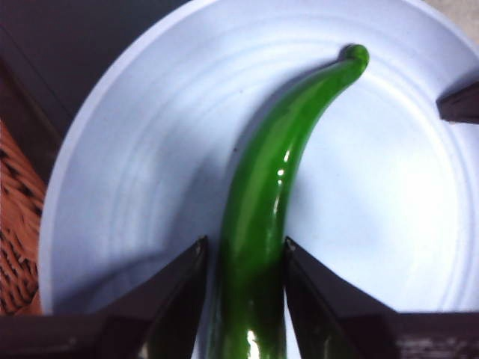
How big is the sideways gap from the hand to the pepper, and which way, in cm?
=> 0.5 centimetres right
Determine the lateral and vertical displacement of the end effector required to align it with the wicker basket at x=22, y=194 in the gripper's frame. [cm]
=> 10.5 centimetres left, 0.8 centimetres up
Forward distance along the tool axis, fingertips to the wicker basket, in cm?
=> about 3.4 centimetres
